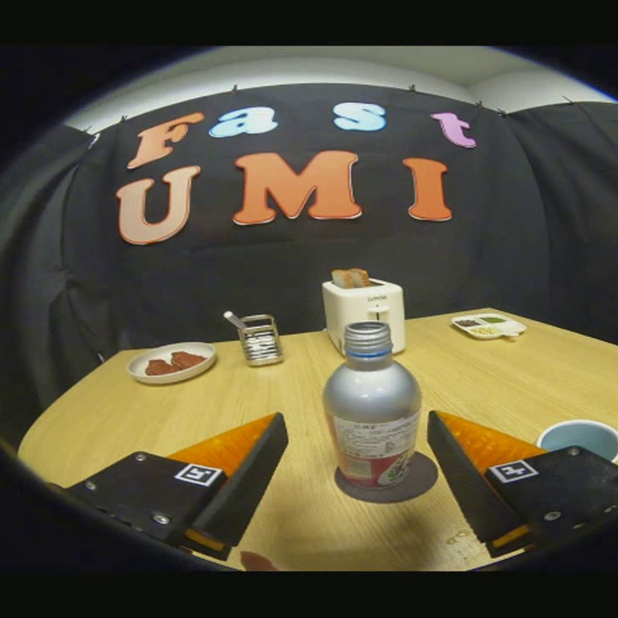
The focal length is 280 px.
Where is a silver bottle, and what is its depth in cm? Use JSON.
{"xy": [372, 403], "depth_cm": 15.2}
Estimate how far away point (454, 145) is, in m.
0.640
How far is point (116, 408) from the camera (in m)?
0.301
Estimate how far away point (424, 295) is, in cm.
74.6
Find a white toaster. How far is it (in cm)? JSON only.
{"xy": [365, 313], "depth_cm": 46.5}
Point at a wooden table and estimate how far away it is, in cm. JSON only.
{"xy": [547, 378], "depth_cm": 32.5}
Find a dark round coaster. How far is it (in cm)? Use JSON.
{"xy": [418, 481], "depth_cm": 18.7}
